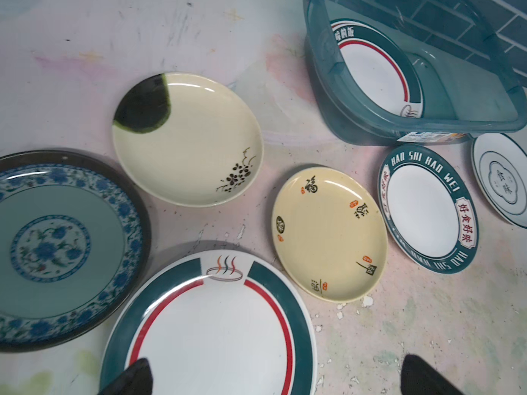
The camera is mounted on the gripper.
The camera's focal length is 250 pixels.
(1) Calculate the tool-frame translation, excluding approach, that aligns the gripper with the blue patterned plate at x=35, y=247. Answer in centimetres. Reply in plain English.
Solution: The alignment correction needed for the blue patterned plate at x=35, y=247 in the gripper frame is 19.9 cm left and 2.7 cm down.
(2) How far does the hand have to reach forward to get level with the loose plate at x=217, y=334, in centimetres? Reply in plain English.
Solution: The forward distance from the fingertips along the gripper's pointing direction to the loose plate at x=217, y=334 is 10.4 cm.
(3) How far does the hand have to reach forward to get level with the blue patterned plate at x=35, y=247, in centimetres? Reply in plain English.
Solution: The forward distance from the fingertips along the gripper's pointing direction to the blue patterned plate at x=35, y=247 is 11.4 cm.
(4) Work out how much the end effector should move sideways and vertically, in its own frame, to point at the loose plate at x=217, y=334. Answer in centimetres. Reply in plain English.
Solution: To line the gripper up with the loose plate at x=217, y=334 in its own frame, it should move 5.6 cm left and 11.3 cm down.
